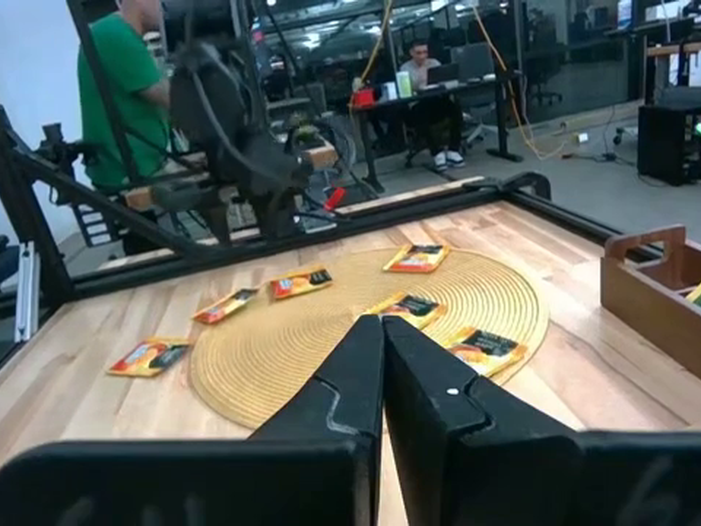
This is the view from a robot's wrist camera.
How distant is the point at (384, 48) from the point at (10, 269), in metres? 3.00 meters
How far does the camera sit from the point at (10, 269), in metres? 2.42 meters
distance camera the point at (384, 48)
(Unit: metres) 3.77 meters
